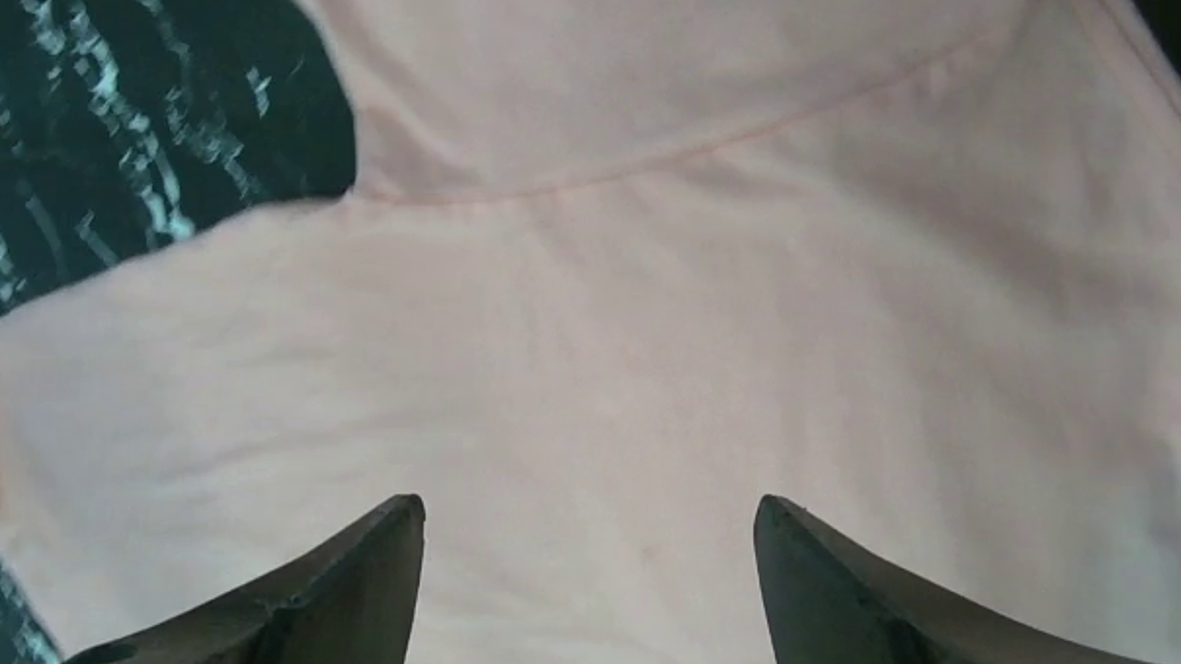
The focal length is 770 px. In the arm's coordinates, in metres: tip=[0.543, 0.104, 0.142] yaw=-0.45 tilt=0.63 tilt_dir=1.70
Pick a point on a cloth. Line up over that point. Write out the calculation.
Cloth: pixel (818, 219)
Going straight down, the gripper lands at: (734, 344)
Error right in the image: about 0.025 m
Error up in the image: about 0.043 m
Image right, in the arm's axes = (cos(yaw), sin(yaw)) = (cos(-0.45), sin(-0.45)) = (0.900, -0.435)
Image up, in the arm's axes = (-sin(yaw), cos(yaw)) = (0.435, 0.900)
Move = error right * image right + error up * image up = 0.025 * (0.900, -0.435) + 0.043 * (0.435, 0.900) = (0.041, 0.028) m
Target = tip + move = (0.543, 0.104) + (0.041, 0.028) = (0.584, 0.132) m
Distance to move = sqrt(0.041^2 + 0.028^2) = 0.050 m
Lined up already (within 0.02 m)? 0.050 >= 0.02, so no
